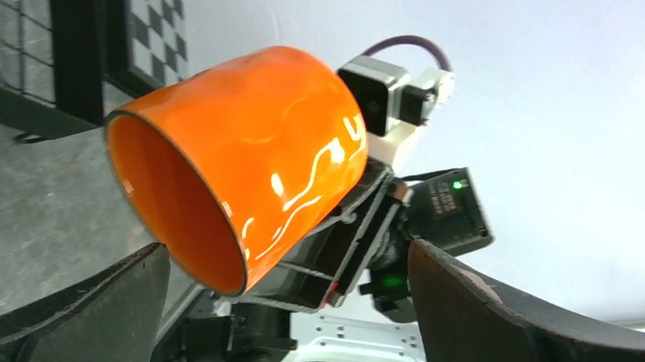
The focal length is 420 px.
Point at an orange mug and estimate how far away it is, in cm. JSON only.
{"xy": [238, 147], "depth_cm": 14.3}
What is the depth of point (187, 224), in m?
0.185
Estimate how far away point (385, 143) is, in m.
0.274
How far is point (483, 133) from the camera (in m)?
0.716
